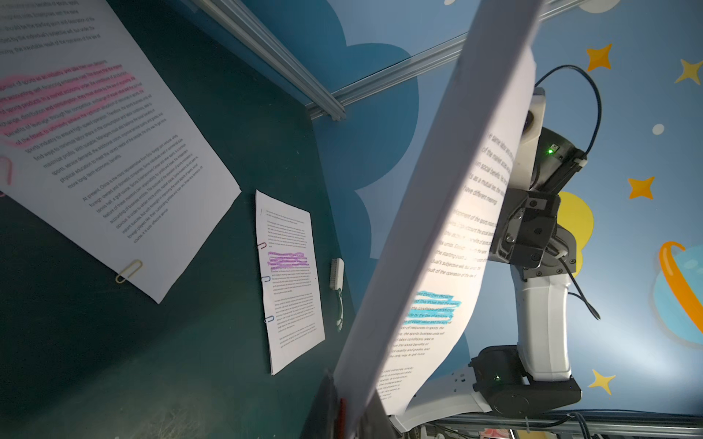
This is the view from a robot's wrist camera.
Which ways, and how much each, should the gripper shift so its fingertips land on the paper at <121, 174>?
left: 229 mm, then up: 31 mm, then forward: 189 mm
Where does the yellow paperclip sit, left or right, with respect to the gripper?
left
Along the approach vector, what's the offset from the TCP to the yellow paperclip?
around 151 mm
